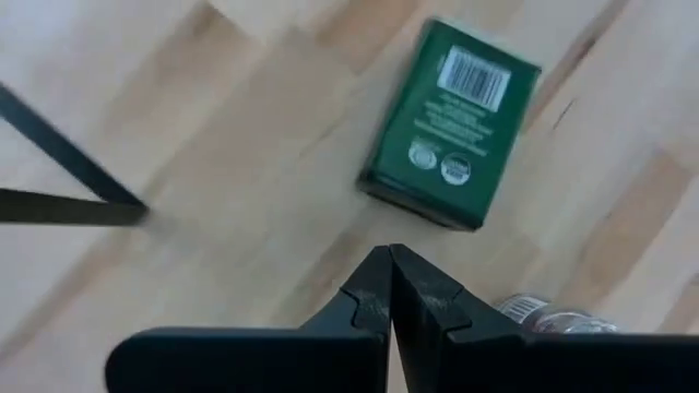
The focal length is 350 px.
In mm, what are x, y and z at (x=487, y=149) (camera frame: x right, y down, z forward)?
(54, -20, 141)

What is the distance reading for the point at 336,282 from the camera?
0.573 ft

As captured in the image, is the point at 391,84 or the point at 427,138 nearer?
the point at 427,138

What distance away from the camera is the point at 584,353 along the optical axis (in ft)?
0.110

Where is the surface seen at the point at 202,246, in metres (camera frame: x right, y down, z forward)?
(-0.072, 0.023, 0.171)

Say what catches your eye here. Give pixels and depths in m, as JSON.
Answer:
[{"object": "tin", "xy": [450, 123], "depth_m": 0.141}]

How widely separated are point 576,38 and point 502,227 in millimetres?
115

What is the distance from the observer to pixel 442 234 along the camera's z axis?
18.1 centimetres

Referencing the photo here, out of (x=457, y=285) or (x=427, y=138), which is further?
(x=427, y=138)

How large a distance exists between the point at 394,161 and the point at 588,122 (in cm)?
12.8

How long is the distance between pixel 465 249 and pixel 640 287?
99mm

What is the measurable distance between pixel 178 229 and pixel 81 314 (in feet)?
0.193

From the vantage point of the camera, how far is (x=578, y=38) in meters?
0.195

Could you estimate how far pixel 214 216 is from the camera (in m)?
0.172

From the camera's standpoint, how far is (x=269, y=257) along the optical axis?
173 mm

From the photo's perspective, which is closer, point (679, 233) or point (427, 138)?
point (427, 138)

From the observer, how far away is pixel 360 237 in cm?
17.7

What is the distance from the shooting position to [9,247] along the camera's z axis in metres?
0.163
